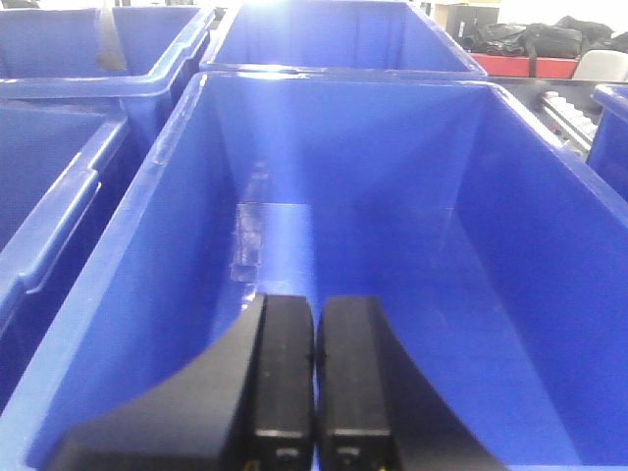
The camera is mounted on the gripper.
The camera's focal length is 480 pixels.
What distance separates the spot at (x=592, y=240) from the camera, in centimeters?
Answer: The depth is 36.2 centimeters.
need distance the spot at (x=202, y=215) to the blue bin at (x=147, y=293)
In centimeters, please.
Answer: Straight line: 17.9 centimeters.
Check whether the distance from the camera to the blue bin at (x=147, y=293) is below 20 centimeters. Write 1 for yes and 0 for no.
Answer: 0
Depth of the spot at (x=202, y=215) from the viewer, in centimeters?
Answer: The depth is 49.5 centimeters.
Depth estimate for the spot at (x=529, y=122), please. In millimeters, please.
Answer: It's about 472 millimeters away.
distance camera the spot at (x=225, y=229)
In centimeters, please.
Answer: Roughly 57.7 centimeters.
